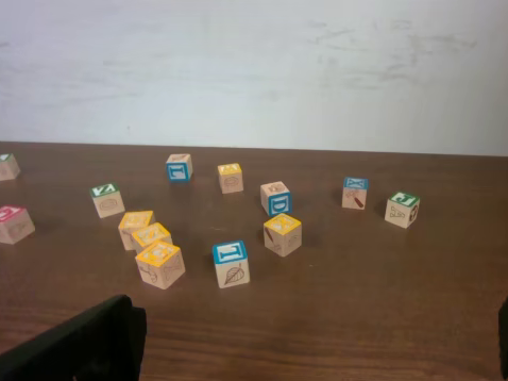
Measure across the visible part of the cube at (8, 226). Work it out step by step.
Physical span ≈ 4.3 cm
Opposite edges: (0, 208), (16, 241)
Span in the image = √((16 - 0)² + (241 - 208)²) = 37 px
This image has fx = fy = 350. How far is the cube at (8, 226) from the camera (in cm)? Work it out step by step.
Distance from the camera = focal length × physical span / span in the image = 350 × 4.3 / 37 = 40.7 cm
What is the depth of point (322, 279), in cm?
34.6
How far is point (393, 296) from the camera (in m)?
0.33
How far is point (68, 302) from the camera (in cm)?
31.6
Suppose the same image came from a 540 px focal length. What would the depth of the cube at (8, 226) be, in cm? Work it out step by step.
Distance from the camera = focal length × physical span / span in the image = 540 × 4.3 / 37 = 62.8 cm
